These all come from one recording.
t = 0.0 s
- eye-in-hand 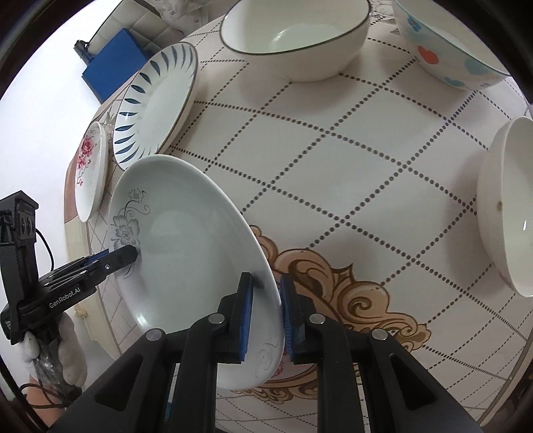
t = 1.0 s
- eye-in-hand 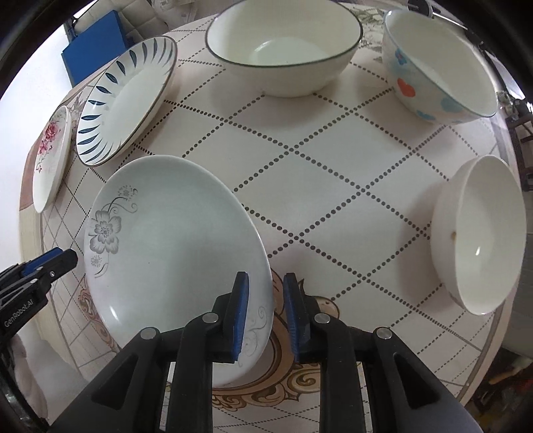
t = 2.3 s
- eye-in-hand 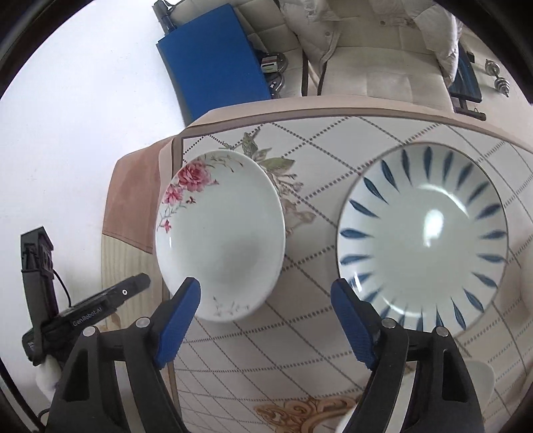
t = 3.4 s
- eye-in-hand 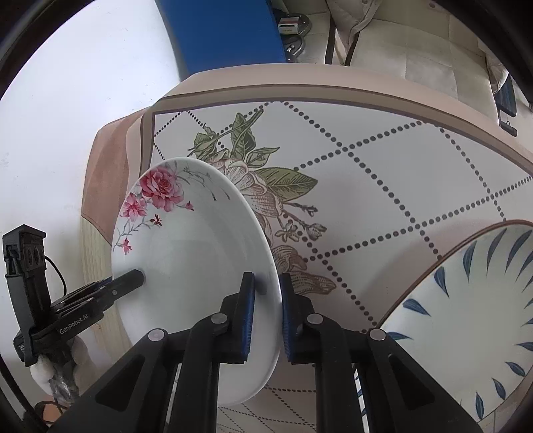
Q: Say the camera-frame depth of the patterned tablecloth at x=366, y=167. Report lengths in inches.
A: about 4.1 in
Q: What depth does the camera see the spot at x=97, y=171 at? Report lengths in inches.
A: about 12.2 in
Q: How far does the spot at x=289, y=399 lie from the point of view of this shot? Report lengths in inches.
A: about 5.3 in
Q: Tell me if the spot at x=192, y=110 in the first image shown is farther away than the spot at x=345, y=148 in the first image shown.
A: yep
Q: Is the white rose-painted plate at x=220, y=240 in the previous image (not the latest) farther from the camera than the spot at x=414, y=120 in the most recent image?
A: yep
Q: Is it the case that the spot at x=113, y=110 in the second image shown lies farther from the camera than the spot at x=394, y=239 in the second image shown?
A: yep
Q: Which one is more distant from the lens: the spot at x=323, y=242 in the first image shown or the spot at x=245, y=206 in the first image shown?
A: the spot at x=245, y=206 in the first image shown
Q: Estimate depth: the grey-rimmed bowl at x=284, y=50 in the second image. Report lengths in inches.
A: about 5.7 in
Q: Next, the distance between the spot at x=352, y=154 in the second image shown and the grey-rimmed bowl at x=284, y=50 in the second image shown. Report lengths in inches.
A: about 5.0 in
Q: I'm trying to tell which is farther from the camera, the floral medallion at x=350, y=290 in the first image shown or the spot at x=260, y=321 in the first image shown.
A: the floral medallion at x=350, y=290 in the first image shown
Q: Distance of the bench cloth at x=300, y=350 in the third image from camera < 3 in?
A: nope
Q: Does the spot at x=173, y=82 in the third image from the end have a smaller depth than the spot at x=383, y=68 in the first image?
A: nope
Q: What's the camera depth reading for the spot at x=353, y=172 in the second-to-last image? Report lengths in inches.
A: about 7.3 in
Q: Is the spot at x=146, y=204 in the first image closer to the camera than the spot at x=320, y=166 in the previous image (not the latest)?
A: yep
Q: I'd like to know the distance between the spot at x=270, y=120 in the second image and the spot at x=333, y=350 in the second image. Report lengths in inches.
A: about 6.3 in
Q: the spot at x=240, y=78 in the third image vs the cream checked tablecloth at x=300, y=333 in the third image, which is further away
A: the spot at x=240, y=78 in the third image
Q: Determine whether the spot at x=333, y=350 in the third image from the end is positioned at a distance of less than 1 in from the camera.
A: nope
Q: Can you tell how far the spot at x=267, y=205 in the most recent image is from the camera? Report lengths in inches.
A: about 5.4 in
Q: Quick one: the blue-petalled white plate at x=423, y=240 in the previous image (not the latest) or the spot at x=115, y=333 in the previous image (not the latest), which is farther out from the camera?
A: the blue-petalled white plate at x=423, y=240 in the previous image (not the latest)
